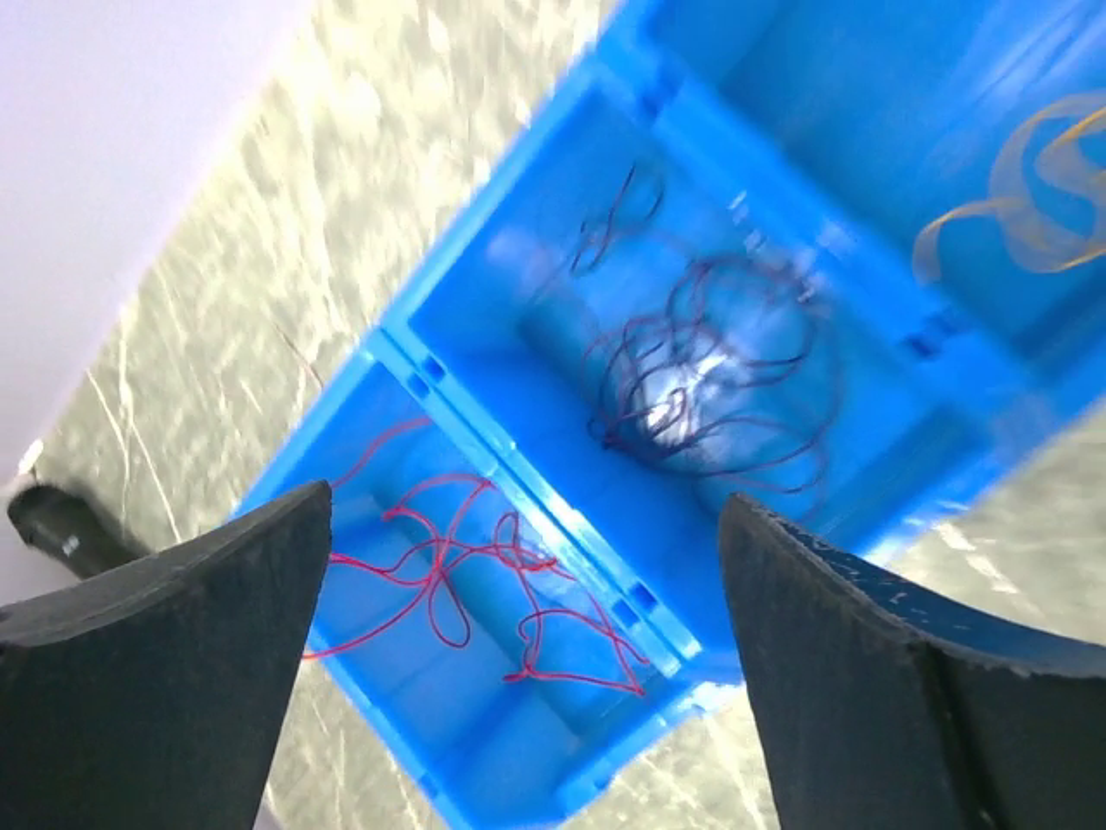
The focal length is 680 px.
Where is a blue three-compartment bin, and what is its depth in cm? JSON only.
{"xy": [901, 154], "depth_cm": 32.4}
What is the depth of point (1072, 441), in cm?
31.2
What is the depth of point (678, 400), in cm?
37.4
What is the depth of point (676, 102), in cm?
25.6
